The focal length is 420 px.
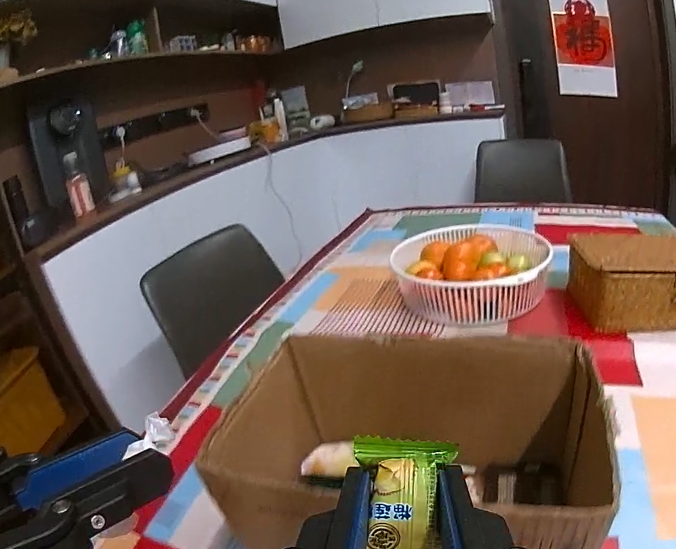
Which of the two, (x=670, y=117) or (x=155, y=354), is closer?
(x=155, y=354)

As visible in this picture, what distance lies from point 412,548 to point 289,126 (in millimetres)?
2413

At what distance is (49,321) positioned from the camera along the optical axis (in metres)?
0.922

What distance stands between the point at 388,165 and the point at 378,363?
1850 mm

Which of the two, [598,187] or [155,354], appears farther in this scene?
[598,187]

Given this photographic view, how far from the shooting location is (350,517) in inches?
3.13

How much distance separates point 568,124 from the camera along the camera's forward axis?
2.028 meters

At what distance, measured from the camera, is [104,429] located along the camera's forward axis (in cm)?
105.8

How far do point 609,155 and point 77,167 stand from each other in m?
2.455

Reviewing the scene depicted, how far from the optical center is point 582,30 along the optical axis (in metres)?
1.774

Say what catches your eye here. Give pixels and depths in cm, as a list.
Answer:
- flat green snack packet [404,510]: 9.2 cm

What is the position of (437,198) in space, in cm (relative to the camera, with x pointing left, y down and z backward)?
(-47.3, -38.4, -202.2)

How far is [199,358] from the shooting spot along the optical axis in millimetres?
898

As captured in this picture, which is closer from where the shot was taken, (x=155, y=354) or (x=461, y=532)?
(x=461, y=532)

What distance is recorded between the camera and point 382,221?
1.166 m

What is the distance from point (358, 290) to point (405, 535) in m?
0.677

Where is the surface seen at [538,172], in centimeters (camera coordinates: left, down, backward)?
(-78.3, -44.8, -155.3)

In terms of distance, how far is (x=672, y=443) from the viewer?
11.56 inches
